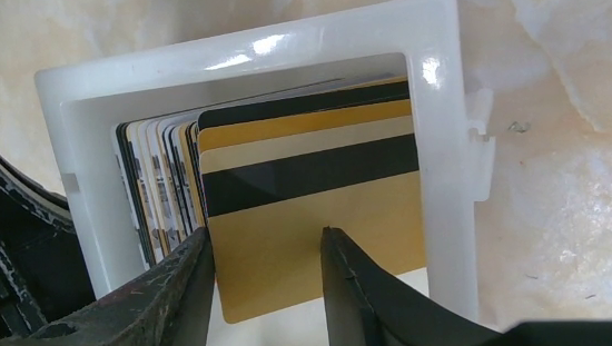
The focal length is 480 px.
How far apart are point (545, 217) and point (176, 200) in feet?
0.415

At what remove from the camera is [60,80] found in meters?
0.134

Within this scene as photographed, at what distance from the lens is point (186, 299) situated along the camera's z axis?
0.098 m

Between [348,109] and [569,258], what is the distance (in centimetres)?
10.1

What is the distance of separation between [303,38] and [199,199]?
61 mm

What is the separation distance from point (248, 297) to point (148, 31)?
13.3 cm

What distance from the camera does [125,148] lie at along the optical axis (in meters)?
0.145

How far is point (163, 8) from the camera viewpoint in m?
0.205

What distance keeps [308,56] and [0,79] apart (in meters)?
0.228

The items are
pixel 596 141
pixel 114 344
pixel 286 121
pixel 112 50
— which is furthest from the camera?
pixel 112 50

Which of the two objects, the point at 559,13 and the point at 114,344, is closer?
the point at 114,344

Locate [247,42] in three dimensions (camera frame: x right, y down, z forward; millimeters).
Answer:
(-14, -30, 111)

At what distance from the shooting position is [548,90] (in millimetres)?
160

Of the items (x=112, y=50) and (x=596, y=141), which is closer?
(x=596, y=141)

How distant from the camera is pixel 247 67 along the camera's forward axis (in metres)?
0.113

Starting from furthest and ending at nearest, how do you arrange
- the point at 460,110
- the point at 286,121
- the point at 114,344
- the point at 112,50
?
the point at 112,50 > the point at 286,121 > the point at 460,110 > the point at 114,344

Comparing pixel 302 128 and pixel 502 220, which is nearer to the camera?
pixel 302 128

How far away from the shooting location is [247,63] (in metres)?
0.112

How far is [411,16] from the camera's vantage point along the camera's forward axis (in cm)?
9.6

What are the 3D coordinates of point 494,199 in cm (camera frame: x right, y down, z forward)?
(6.8, 1.0, 17.7)

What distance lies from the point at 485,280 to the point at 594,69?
0.274 ft

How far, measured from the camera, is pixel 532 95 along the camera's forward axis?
162mm

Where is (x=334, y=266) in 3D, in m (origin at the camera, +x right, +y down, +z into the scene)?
(0.006, 0.022, 0.113)
